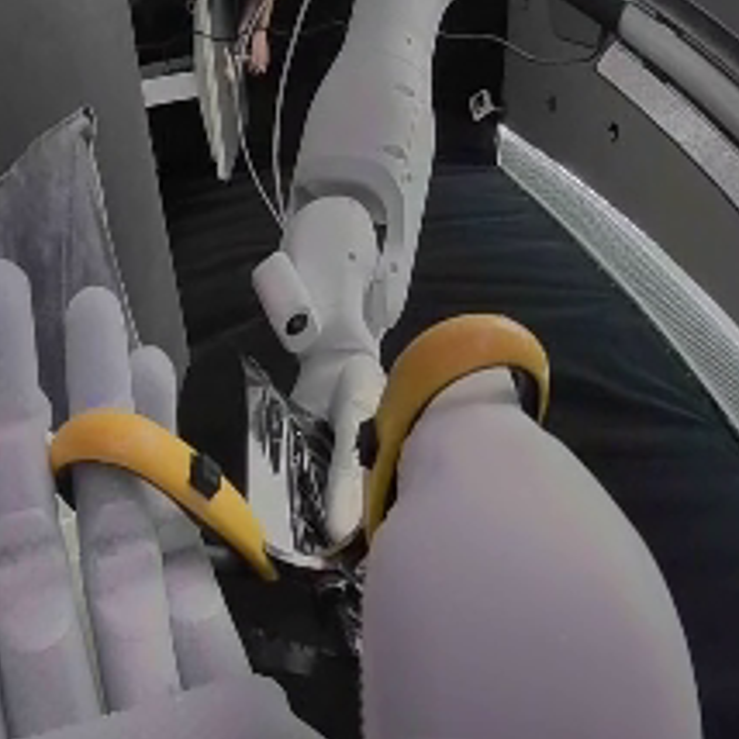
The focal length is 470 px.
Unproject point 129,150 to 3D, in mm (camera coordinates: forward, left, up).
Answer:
(558, 313, 252)

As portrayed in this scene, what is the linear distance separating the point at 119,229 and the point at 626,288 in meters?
1.961

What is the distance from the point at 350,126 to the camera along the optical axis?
0.362 m

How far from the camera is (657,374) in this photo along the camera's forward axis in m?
1.551

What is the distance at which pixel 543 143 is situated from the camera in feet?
7.833

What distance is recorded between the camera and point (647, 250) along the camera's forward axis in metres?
1.732

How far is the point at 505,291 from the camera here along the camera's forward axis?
1824 mm

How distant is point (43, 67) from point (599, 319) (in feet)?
6.088

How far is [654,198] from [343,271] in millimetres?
1856

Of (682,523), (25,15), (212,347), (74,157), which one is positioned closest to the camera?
(25,15)

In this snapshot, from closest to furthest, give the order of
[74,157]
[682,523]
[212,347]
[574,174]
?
1. [74,157]
2. [682,523]
3. [212,347]
4. [574,174]

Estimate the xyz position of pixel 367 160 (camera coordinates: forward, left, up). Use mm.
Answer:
(355, -2, 130)

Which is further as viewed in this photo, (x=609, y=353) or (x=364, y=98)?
(x=609, y=353)

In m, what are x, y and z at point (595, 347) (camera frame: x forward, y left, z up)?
(1.632, -0.827, 0.083)

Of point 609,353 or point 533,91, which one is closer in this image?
point 609,353

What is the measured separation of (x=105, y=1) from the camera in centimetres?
47.2

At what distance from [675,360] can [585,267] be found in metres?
0.556

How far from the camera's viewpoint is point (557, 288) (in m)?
1.880

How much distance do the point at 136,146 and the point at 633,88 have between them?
0.663m

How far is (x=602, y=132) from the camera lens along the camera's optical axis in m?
1.938

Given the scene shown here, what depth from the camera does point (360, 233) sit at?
1.118 ft

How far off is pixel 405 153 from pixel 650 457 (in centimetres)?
128.4

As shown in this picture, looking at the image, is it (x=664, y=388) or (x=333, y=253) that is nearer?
(x=333, y=253)
